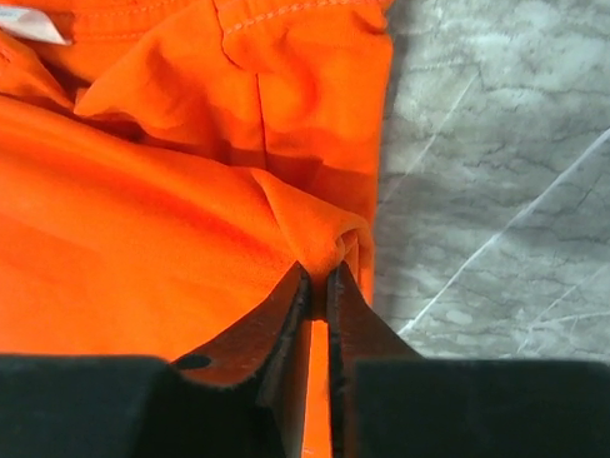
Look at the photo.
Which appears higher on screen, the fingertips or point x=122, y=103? point x=122, y=103
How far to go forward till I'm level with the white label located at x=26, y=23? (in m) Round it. approx. 0.08 m
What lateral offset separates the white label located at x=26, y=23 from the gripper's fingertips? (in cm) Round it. left: 11 cm
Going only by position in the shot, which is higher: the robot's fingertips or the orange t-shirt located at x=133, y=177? the orange t-shirt located at x=133, y=177
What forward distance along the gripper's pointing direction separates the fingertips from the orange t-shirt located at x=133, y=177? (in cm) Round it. approx. 3 cm
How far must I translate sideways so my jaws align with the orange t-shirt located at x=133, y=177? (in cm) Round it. left: 7 cm
